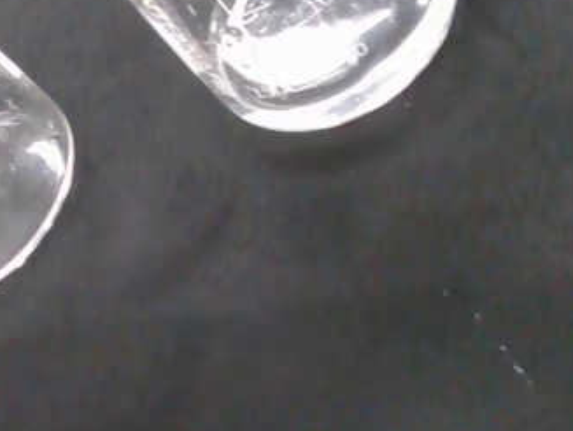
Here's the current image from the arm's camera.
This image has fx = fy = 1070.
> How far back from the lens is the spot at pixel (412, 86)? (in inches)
9.3 inches
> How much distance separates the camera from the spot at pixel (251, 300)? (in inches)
9.0 inches
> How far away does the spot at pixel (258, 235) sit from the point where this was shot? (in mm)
236 millimeters
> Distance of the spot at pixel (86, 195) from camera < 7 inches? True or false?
False
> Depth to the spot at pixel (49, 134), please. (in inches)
10.8 inches
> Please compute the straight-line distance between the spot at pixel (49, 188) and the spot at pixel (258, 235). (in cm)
6.5 centimeters
